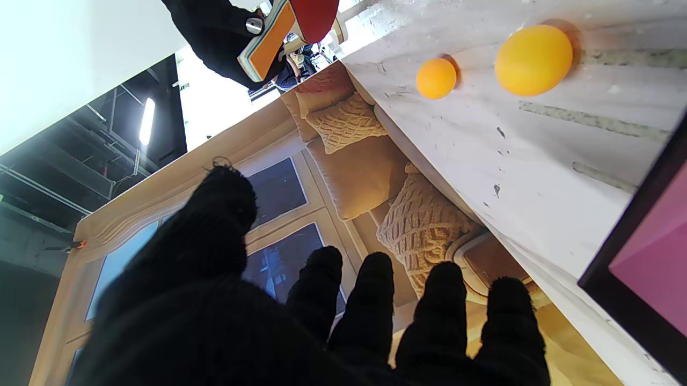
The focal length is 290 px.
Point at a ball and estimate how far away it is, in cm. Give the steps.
Position in the image: (533, 62)
Opposite edges: (521, 30), (546, 91)
Size in pixels = √((546 - 521)² + (91 - 30)²) = 66 px
Physical size ≈ 3.8 cm
Depth = focal length × physical size / size in pixels = 290 × 3.8 / 66 = 16.7 cm
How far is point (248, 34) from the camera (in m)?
0.285
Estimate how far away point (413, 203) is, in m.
0.616
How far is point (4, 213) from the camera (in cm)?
239.3
